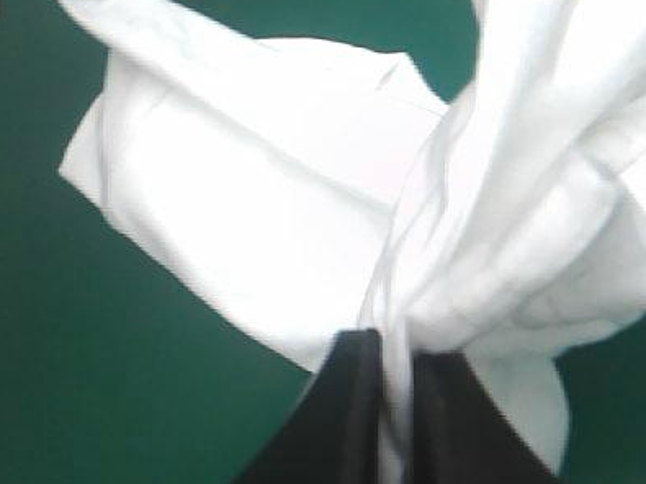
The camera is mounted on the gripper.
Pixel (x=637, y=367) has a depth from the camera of 287 mm.
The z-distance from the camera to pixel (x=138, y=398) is 456 mm.
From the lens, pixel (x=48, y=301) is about 526 mm away.
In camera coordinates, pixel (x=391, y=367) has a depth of 117 mm.
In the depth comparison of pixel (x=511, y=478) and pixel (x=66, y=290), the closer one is pixel (x=511, y=478).
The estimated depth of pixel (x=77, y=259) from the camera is 515 mm.
